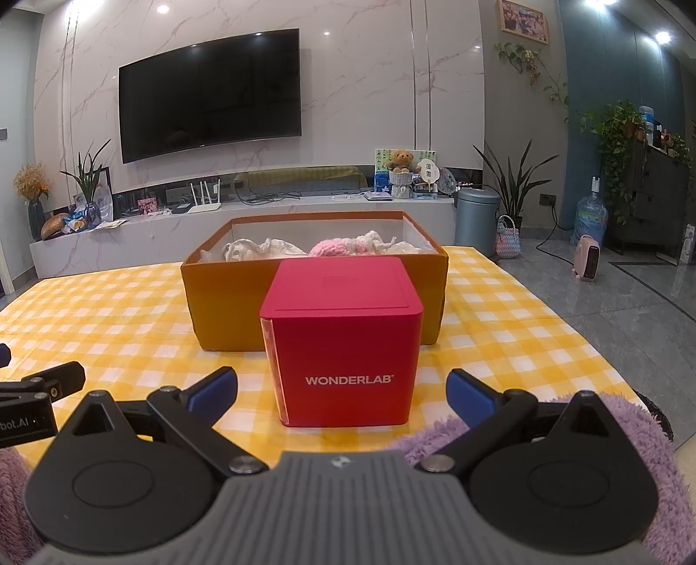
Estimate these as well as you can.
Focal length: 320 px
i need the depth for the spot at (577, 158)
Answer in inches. About 74.9 inches
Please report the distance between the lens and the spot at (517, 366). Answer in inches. About 13.1 inches
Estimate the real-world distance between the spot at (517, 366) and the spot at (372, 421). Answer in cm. About 18.7 centimetres
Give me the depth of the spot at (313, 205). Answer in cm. About 178.3 centimetres
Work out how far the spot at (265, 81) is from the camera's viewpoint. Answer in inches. About 61.4 inches
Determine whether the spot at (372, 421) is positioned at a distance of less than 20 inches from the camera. Yes
